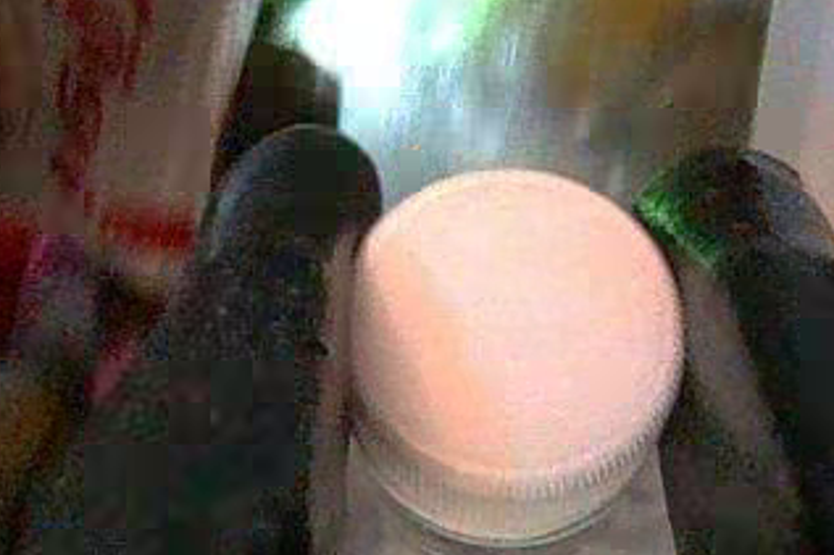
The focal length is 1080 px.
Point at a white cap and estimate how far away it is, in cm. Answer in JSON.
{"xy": [516, 335], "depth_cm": 8.2}
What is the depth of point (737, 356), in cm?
7.5
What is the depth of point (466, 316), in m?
0.083
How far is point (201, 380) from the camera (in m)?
0.065
